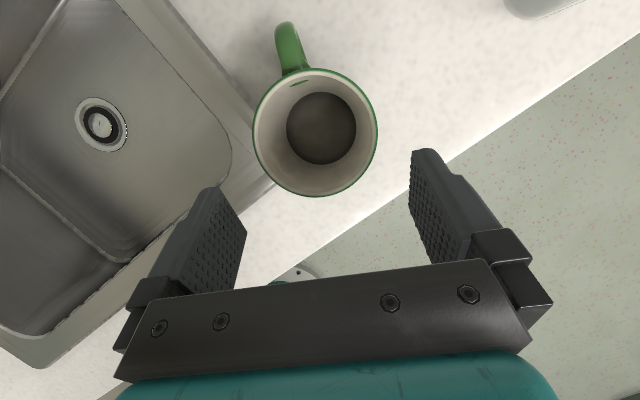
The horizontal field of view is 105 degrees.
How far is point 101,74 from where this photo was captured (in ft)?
1.310

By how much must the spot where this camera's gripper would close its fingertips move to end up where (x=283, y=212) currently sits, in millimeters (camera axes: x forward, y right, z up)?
(146, -40, -16)

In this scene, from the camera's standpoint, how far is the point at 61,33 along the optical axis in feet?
1.256

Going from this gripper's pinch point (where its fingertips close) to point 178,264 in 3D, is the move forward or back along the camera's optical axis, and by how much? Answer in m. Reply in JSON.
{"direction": "back", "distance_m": 0.040}

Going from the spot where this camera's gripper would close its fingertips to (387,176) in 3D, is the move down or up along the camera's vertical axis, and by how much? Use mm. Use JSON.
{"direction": "up", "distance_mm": 23}

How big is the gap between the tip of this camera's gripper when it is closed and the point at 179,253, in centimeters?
6.8

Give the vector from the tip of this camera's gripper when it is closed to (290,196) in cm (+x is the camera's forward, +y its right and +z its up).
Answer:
(13.9, -3.2, 0.2)

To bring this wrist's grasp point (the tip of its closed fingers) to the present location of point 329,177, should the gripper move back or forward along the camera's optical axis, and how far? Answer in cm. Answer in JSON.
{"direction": "forward", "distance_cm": 6.7}

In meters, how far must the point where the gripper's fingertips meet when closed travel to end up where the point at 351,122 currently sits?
0.130

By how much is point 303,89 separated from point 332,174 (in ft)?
0.231

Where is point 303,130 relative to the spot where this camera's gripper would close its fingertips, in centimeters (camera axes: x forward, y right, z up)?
(10.9, -1.5, 6.6)

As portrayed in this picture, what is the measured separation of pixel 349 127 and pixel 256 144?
0.110 meters

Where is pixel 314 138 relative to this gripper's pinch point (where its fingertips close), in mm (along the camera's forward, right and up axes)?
(111, -5, 59)

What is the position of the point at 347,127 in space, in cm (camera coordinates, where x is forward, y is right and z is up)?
(23.7, 2.6, 7.0)

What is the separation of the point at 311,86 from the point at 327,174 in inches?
2.75

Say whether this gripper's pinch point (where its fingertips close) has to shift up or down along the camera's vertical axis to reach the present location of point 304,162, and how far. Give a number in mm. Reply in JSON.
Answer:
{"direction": "up", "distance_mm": 35}

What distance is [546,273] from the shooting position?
51.27 inches

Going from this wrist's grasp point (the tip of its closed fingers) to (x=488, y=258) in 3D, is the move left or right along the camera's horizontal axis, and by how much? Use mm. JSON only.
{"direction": "right", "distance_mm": 47}

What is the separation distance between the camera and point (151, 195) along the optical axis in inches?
18.32

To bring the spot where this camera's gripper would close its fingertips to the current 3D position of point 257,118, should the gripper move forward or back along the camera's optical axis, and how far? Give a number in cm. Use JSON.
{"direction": "forward", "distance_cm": 2.2}
